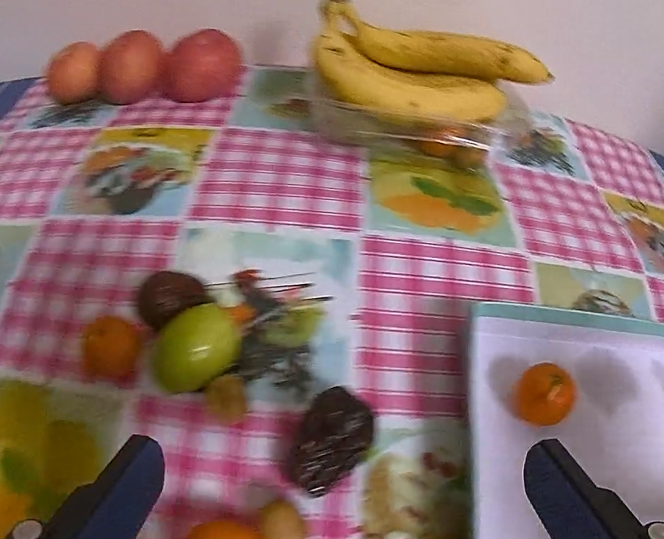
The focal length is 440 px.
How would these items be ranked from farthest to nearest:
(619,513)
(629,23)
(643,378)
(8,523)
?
(629,23) → (643,378) → (8,523) → (619,513)

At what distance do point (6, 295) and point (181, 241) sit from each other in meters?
0.142

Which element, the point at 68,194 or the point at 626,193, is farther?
the point at 626,193

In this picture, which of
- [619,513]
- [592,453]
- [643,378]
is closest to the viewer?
[619,513]

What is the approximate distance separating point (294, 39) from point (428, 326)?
35.7 centimetres

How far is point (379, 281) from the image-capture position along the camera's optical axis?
0.922 ft

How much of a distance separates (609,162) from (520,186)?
6.75 inches

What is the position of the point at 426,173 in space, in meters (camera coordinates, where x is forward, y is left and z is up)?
(0.356, -0.079, 0.082)

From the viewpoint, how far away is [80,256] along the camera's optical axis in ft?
0.904

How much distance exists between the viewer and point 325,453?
191 millimetres

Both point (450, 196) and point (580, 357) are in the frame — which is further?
point (450, 196)

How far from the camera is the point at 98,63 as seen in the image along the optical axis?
37.0 centimetres

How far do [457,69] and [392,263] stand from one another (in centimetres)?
19.1

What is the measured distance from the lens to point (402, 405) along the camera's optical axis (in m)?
0.233

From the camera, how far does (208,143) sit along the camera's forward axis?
35.6cm

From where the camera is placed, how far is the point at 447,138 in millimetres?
327

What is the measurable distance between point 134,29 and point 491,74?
39.8cm

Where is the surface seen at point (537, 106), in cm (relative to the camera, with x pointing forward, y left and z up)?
(45.8, -24.6, 20.3)

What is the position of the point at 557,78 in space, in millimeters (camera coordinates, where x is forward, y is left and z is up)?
(428, -262, 232)

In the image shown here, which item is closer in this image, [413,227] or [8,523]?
[8,523]

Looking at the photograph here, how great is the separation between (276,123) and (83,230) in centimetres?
19.8

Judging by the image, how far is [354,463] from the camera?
0.645ft

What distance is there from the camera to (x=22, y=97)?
419 millimetres
